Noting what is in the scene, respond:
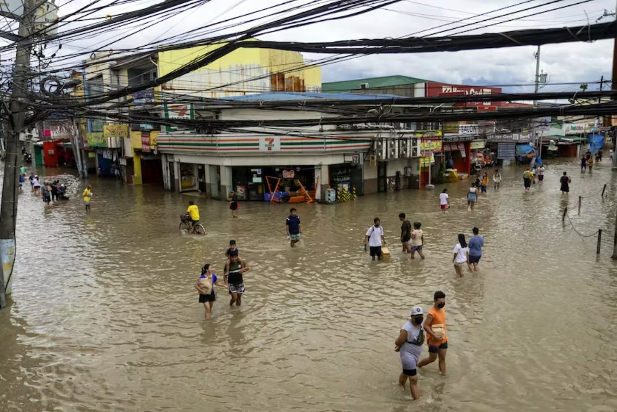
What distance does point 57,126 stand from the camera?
57.8m

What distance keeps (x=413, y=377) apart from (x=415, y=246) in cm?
779

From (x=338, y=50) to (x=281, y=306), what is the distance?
641 centimetres

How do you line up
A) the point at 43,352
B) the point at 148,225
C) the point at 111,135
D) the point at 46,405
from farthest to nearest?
the point at 111,135
the point at 148,225
the point at 43,352
the point at 46,405

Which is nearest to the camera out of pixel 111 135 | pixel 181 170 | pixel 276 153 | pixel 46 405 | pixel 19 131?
pixel 46 405

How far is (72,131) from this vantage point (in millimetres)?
45469

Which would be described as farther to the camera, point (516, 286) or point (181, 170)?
point (181, 170)

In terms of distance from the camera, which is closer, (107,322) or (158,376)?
(158,376)

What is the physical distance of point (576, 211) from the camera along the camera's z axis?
73.5 ft

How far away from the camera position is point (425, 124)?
113 ft

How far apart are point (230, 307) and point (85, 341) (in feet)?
10.3

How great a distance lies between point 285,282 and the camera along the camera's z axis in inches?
508

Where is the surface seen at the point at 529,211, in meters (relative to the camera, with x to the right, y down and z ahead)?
(10.86, 0.27, 22.81)

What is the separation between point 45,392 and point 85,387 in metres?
0.60

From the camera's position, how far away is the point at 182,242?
17703 millimetres

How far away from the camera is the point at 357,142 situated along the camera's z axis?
27.4 metres

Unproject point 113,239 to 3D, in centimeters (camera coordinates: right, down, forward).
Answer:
(-781, 133, 1855)

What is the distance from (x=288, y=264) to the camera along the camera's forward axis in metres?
14.6

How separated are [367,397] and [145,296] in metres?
6.94

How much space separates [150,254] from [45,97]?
6.55m

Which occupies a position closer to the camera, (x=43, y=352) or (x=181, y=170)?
(x=43, y=352)

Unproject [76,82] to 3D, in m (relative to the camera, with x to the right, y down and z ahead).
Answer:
(-5.97, -3.18, 11.92)

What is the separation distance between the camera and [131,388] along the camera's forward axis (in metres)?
7.56
